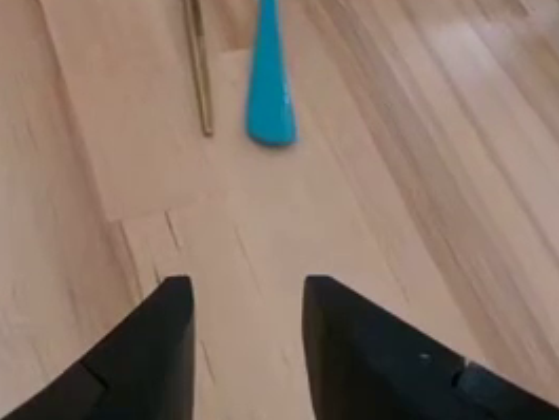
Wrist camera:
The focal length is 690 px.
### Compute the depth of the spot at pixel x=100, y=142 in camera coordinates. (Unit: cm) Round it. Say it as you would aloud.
twenty-four centimetres

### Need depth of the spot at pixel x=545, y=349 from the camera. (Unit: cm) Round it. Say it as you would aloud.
twenty-six centimetres

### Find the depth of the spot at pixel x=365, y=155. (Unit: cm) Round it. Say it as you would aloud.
twenty-eight centimetres

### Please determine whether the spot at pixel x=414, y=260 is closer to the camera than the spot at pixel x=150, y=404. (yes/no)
no

